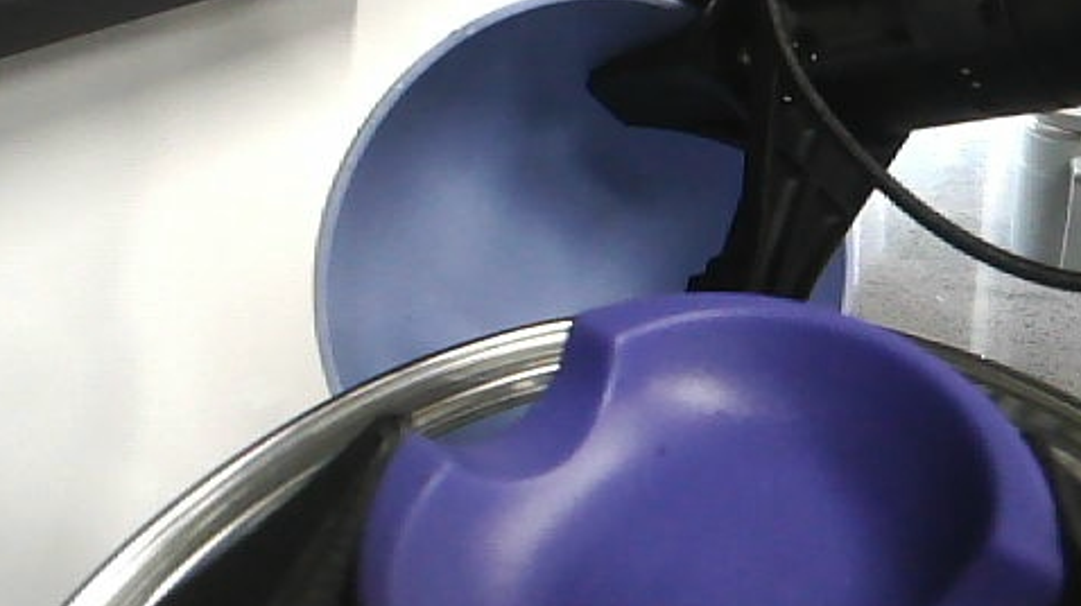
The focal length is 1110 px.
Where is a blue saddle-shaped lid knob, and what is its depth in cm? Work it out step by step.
Location: (758, 546)
Opposite edges: (367, 532), (1057, 532)
Apparent size = 1057 - 367 = 690 px
Physical size ≈ 5.6 cm
Distance = focal length * physical size / apparent size = 1110 * 5.6 / 690 = 9.0 cm
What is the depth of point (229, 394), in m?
0.479
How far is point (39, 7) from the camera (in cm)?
31.0
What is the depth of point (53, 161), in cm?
38.8
